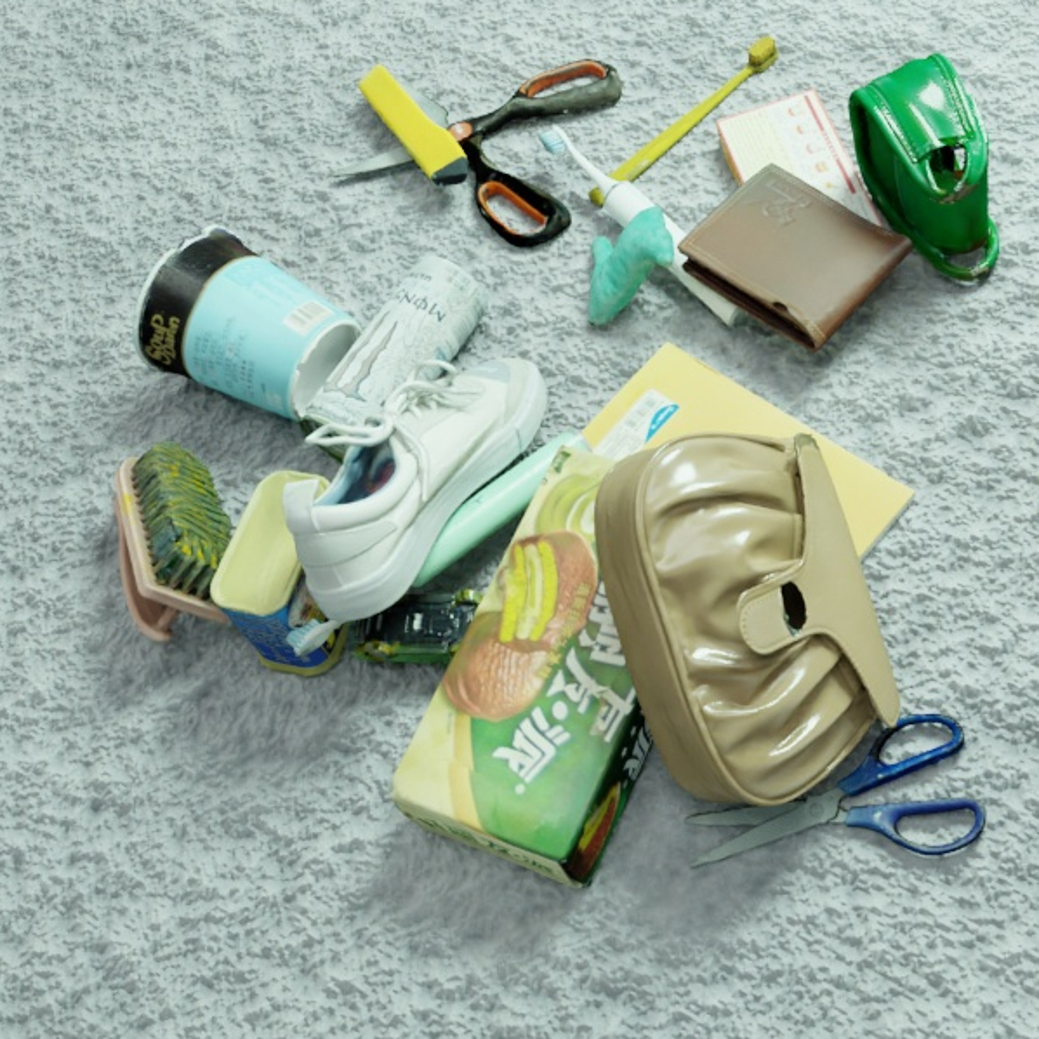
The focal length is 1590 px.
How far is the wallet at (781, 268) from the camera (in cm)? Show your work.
Edge pixels: (711, 211), (865, 301)
Actual span across the view ≈ 11.8 cm
Apparent span = √((865 − 711)² + (301 − 211)²) = 178 px
Distance from the camera = focal length × actual span ÷ apparent span = 1590 × 11.8 ÷ 178 = 105.4 cm
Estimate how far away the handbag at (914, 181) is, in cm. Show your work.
Edge pixels: (892, 70), (974, 282)
Actual span across the view ≈ 14.9 cm
Apparent span = √((974 − 892)² + (282 − 70)²) = 227 px
Distance from the camera = focal length × actual span ÷ apparent span = 1590 × 14.9 ÷ 227 = 104.4 cm
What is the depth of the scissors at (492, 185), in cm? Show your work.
Edge pixels: (362, 92), (621, 92)
Actual span across the view ≈ 19.3 cm
Apparent span = 621 − 362 = 259 px
Distance from the camera = focal length × actual span ÷ apparent span = 1590 × 19.3 ÷ 259 = 118.5 cm
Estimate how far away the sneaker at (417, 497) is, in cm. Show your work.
Edge pixels: (531, 362), (314, 601)
Actual span across the view ≈ 19.6 cm
Apparent span = √((531 − 314)² + (601 − 362)²) = 323 px
Distance from the camera = focal length × actual span ÷ apparent span = 1590 × 19.6 ÷ 323 = 96.5 cm
